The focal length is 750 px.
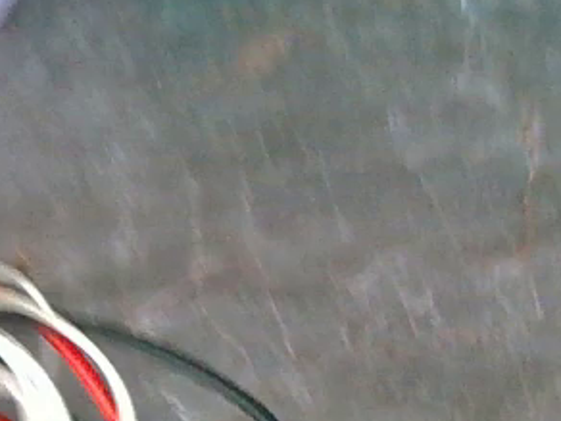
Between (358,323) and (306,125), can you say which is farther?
(306,125)

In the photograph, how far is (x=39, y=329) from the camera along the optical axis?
0.193m

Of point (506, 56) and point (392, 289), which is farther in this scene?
point (506, 56)

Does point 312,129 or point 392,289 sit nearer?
point 392,289

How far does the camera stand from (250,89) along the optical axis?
0.219 m

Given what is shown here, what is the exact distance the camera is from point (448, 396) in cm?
15.5

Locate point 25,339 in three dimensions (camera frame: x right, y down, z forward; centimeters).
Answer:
(-6.6, 3.3, 19.4)

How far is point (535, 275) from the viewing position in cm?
16.4

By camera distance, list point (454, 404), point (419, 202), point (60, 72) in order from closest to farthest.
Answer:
point (454, 404) → point (419, 202) → point (60, 72)

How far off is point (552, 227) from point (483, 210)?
1.6 centimetres

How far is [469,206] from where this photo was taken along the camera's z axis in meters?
0.177

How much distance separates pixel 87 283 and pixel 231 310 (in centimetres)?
4.3

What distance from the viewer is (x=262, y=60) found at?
0.224 metres

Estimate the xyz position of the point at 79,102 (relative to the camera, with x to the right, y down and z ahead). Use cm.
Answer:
(-6.4, -3.4, 23.9)

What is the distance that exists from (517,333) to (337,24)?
0.358 ft

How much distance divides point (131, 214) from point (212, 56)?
0.190 feet

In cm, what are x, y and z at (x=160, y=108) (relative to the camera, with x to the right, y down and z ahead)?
(-3.6, -3.1, 22.6)

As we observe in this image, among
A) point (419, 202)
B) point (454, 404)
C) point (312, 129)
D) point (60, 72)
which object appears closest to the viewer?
point (454, 404)

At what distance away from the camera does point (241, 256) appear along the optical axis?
189mm

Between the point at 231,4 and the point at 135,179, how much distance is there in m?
0.069

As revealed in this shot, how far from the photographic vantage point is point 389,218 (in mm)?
182

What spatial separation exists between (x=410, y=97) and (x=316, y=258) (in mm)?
52

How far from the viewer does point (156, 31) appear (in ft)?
0.806
